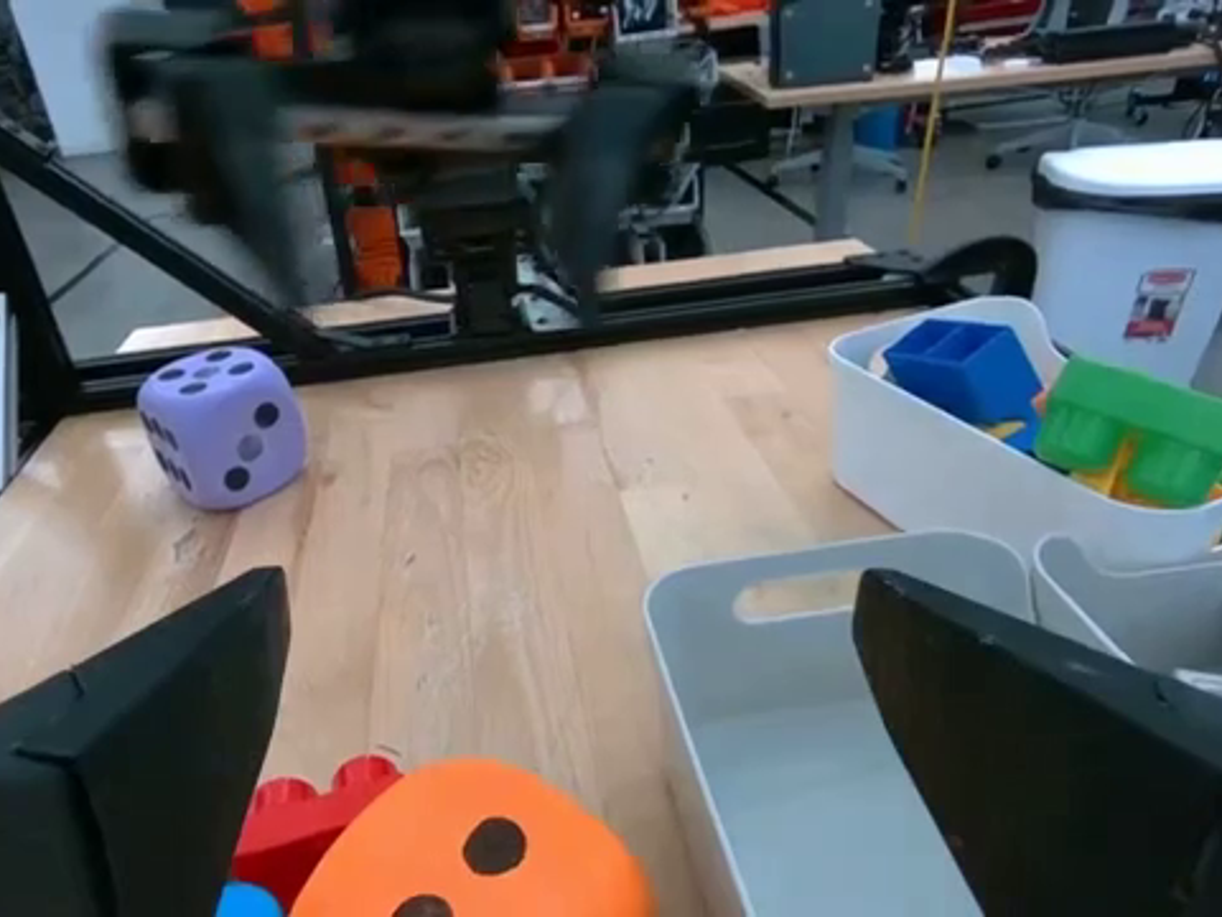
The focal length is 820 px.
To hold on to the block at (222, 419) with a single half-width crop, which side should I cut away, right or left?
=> right
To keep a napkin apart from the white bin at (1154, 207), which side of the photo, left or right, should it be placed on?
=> left
